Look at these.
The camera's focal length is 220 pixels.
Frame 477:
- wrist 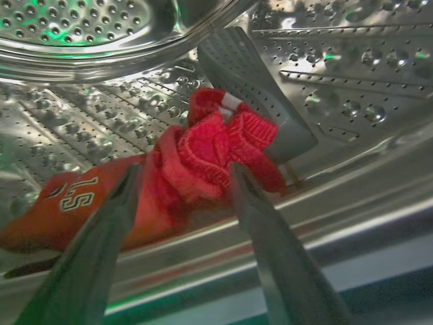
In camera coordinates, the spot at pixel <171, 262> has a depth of 118 millimetres.
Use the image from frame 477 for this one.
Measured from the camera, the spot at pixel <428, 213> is 101 millimetres away.
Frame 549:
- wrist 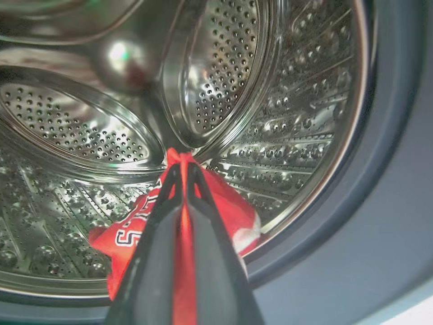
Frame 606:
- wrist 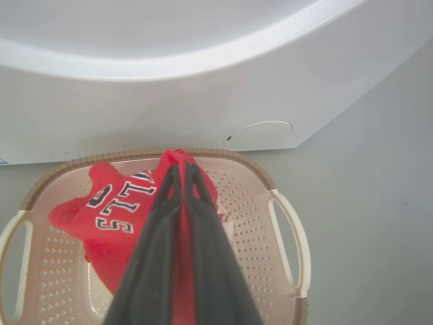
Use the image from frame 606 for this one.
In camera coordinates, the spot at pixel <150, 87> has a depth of 235 millimetres.
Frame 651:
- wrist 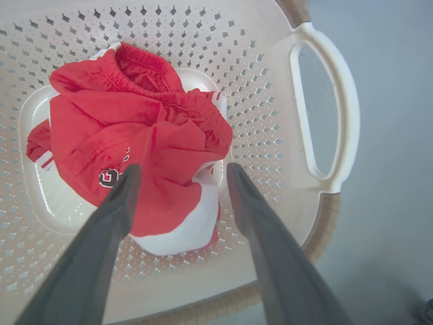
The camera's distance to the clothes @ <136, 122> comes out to 203 millimetres.
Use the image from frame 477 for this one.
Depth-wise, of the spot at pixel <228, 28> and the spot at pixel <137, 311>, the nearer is the spot at pixel <137, 311>.
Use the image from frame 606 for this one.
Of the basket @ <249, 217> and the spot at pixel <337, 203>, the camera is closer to the basket @ <249, 217>.
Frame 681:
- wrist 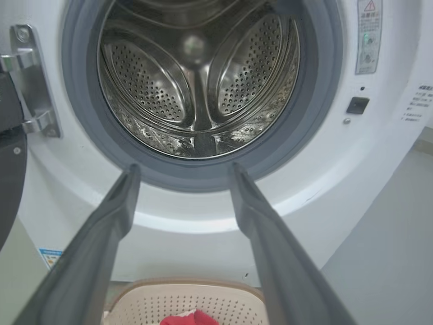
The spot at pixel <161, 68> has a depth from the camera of 612 millimetres.
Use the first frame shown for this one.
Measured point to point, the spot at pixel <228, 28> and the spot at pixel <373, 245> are 297 millimetres apart.
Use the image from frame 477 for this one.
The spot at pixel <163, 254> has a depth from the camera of 121 millimetres.
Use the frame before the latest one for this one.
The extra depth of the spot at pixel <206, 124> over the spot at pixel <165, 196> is 54 millimetres.
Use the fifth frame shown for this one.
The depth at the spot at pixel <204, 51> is 600 millimetres.
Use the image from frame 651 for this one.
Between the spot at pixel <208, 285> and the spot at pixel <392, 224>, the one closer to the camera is the spot at pixel <208, 285>.
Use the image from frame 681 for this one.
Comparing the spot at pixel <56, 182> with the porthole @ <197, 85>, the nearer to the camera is the spot at pixel <56, 182>.
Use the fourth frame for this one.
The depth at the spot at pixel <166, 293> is 162 millimetres.
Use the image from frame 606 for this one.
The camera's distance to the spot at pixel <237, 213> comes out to 360 millimetres.
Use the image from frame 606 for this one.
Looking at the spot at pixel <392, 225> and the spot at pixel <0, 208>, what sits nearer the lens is the spot at pixel <0, 208>.
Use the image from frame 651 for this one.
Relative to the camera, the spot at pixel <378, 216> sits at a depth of 373 millimetres.
